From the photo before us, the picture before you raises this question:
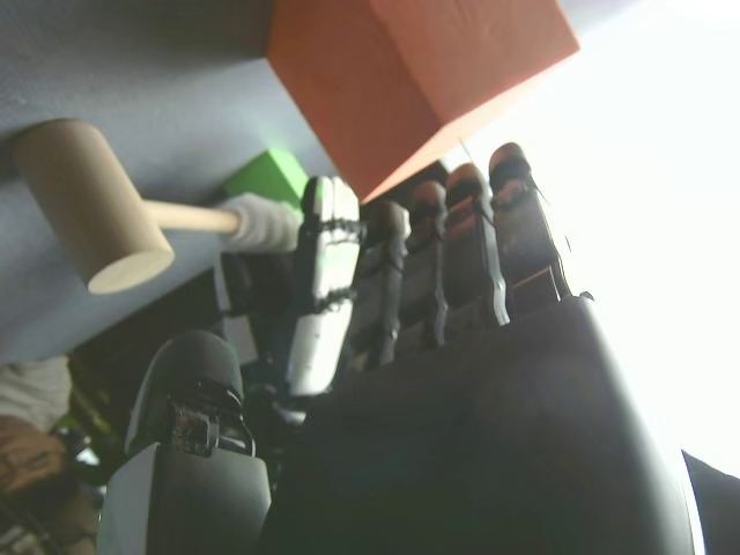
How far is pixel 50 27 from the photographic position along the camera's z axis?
12.8 cm

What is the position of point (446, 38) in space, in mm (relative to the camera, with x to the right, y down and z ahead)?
(21, -107, 158)

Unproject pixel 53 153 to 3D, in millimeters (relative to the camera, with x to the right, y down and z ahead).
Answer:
(-151, -63, 165)

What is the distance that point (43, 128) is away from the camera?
16.5 cm

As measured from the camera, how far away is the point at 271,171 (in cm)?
37.9

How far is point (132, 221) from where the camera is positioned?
17.2 cm

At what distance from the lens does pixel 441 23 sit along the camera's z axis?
6.18 inches

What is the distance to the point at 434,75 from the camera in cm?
15.7

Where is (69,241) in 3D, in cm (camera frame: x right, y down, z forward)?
(-14.2, -2.4, 16.3)

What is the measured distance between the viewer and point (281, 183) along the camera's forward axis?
37.9cm

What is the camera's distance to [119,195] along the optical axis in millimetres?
173

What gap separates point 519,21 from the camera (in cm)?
16.7

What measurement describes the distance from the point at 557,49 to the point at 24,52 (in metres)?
0.215
